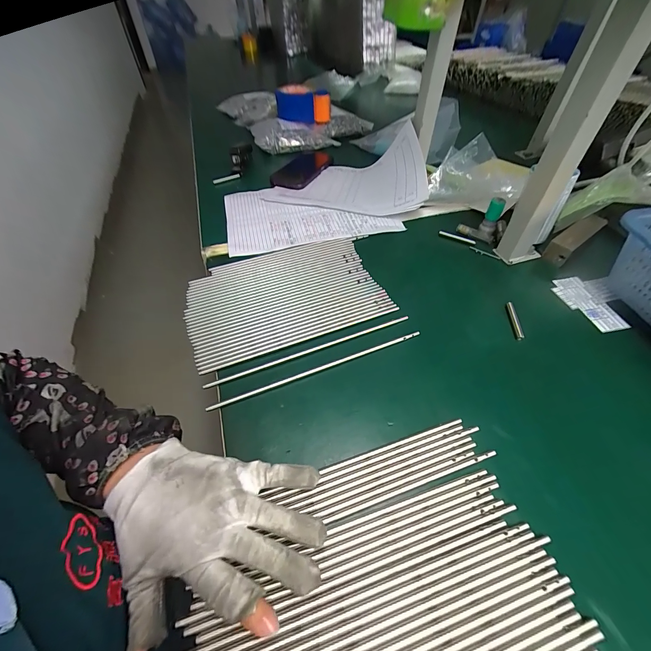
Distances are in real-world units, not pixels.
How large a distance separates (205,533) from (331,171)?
0.706 meters

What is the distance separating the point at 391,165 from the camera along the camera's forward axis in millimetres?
649

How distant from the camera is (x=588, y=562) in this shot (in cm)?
23.2

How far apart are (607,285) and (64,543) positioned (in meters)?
0.637

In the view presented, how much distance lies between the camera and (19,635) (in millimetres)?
136

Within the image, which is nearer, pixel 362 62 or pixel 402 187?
pixel 402 187

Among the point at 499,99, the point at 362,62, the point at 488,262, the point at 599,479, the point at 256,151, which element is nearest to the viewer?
the point at 599,479

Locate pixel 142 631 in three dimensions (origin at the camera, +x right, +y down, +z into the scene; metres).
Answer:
(-0.117, 0.195, 0.196)

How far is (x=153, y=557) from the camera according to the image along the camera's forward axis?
0.208m

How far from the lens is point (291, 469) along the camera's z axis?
25.6 cm

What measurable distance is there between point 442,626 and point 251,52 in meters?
2.453

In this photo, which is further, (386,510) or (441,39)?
(441,39)

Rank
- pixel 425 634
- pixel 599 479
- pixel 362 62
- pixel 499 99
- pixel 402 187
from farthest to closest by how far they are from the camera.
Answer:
pixel 362 62 > pixel 499 99 > pixel 402 187 > pixel 599 479 > pixel 425 634

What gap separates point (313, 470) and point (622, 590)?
0.786 ft

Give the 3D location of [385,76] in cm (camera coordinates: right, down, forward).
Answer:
(26.8, -112.0, 138.2)

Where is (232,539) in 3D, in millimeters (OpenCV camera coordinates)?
(-65, 150, 216)

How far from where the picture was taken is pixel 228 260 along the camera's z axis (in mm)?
467

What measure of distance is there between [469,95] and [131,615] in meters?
1.655

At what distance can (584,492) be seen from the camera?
0.272 m

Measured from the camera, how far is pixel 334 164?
733 mm

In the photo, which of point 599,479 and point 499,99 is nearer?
point 599,479

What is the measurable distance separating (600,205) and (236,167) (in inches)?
26.73

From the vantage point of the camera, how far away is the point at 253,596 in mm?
197
